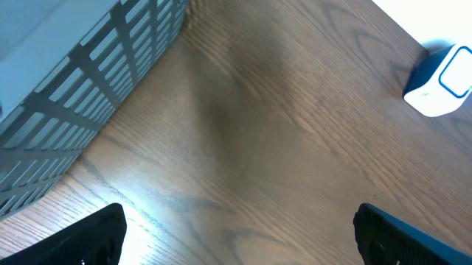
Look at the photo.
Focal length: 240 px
Euclidean distance to the grey slatted basket near [49, 128] from fingertips = 0.174m
